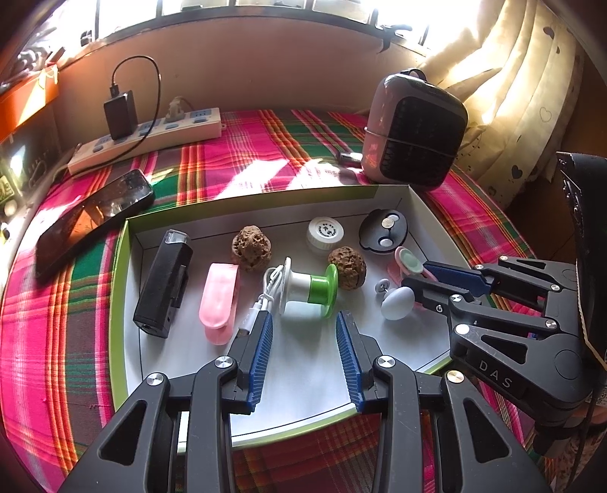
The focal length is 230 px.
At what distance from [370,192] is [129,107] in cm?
33.4

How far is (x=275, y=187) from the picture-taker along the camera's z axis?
0.220 meters

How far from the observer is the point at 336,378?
12.4 centimetres

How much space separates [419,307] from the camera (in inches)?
6.29

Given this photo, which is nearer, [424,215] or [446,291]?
[446,291]

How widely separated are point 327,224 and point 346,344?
0.099 meters

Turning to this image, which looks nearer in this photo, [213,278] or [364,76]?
[213,278]

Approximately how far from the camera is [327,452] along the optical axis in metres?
0.097

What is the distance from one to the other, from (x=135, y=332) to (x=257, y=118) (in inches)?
14.13

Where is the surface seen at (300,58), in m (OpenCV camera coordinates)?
(-0.006, -0.374, 0.320)

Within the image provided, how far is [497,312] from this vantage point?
8.9cm

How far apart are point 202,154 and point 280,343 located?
23.7 centimetres

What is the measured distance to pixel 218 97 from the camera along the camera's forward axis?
342 millimetres

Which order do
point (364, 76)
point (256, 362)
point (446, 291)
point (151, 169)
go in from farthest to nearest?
point (364, 76)
point (151, 169)
point (446, 291)
point (256, 362)

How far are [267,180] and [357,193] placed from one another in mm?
92

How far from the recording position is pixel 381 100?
183 mm

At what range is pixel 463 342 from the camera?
0.281ft

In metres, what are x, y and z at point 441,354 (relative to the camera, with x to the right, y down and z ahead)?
(0.101, 0.071, 0.139)

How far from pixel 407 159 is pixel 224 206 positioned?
191mm

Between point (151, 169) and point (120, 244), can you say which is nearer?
point (120, 244)

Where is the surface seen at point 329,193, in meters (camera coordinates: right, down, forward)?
(0.020, -0.050, 0.177)

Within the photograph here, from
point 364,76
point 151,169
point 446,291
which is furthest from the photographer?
point 364,76

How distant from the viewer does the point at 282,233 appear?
182 mm
